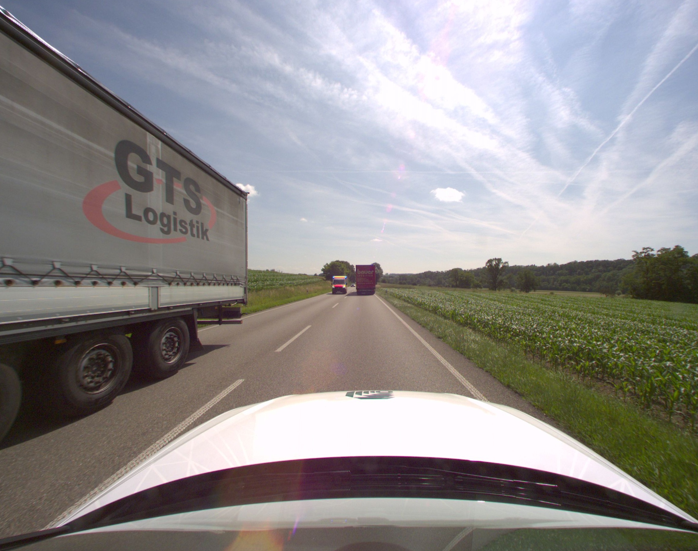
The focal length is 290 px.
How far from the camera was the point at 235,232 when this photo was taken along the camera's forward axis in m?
7.52

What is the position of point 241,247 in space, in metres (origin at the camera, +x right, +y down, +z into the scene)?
(-2.79, -0.73, 7.76)

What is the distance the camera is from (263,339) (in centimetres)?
812

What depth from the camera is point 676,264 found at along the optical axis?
73317 millimetres

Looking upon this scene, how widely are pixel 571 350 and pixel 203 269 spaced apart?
944 centimetres

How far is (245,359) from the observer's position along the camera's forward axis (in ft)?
19.8

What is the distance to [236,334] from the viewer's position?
362 inches

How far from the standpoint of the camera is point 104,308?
150 inches

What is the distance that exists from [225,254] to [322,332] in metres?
3.80

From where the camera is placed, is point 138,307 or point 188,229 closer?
point 138,307

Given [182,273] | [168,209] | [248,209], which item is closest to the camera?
[168,209]

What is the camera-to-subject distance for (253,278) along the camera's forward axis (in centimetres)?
853

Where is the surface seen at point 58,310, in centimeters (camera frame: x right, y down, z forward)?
(-296, 36, 314)

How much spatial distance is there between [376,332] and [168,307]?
18.7 ft

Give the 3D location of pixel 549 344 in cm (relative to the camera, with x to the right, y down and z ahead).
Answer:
(522, 177, 717)

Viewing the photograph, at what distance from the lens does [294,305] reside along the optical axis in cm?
2072

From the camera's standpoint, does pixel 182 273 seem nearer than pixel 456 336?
Yes

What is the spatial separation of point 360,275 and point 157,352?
32659mm

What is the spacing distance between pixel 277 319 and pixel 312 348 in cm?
632

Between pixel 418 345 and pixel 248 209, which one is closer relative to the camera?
pixel 418 345

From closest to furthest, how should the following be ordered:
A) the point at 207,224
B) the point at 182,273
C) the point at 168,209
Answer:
the point at 168,209, the point at 182,273, the point at 207,224

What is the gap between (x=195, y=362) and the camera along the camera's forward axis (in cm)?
587

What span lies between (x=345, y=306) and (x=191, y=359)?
1421 centimetres
